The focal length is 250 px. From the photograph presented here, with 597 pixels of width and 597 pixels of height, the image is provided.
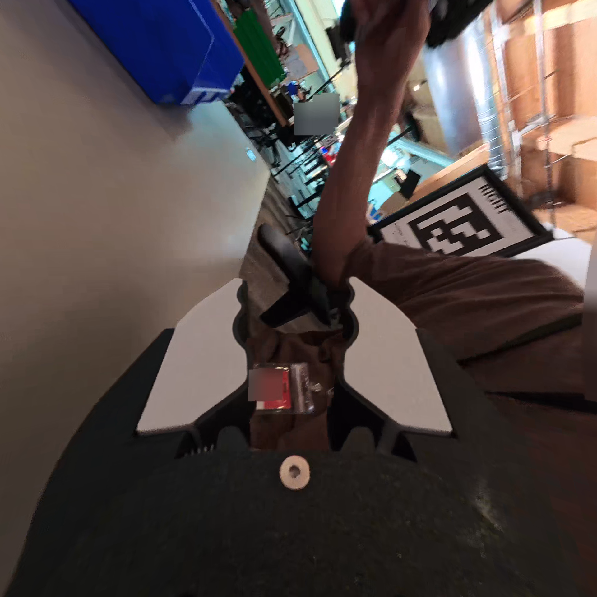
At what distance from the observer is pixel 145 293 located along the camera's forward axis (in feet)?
0.559

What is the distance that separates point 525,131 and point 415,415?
16.260ft

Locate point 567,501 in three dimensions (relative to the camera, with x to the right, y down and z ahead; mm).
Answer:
(207, 156, 192)

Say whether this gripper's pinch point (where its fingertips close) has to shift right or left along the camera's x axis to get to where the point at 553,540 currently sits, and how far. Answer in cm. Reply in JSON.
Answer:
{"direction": "right", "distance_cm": 4.6}

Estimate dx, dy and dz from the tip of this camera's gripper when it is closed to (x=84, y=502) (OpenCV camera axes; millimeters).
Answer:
(-40, 49, -95)

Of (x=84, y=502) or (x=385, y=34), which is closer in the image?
(x=84, y=502)

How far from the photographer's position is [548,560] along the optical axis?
0.042 metres

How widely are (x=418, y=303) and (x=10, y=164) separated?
0.401 m

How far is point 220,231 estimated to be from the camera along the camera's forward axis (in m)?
0.294

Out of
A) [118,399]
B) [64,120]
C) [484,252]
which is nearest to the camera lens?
[118,399]

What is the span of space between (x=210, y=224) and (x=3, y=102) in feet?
0.518

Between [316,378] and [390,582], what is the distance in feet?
0.989

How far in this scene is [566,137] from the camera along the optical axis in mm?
2857

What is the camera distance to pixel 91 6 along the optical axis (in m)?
0.250

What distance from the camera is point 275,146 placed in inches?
146.18

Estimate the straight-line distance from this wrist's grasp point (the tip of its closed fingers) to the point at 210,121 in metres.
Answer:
0.454

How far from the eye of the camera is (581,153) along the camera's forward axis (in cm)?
264.3

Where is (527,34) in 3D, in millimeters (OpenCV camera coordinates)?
(2334, -2690, 2557)

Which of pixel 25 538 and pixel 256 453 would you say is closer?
pixel 256 453

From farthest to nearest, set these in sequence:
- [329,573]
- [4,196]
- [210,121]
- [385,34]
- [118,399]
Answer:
[210,121] > [385,34] > [4,196] > [118,399] > [329,573]

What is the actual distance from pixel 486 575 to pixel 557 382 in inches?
12.19

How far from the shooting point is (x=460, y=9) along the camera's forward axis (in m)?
0.271

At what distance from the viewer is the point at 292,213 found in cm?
368.1

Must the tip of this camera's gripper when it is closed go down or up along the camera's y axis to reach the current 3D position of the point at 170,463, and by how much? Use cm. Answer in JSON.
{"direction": "down", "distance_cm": 4.3}

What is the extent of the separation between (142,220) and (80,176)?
0.043 meters

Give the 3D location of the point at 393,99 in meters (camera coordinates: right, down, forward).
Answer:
(0.115, -0.240, 0.303)

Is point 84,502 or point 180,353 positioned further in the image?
point 180,353
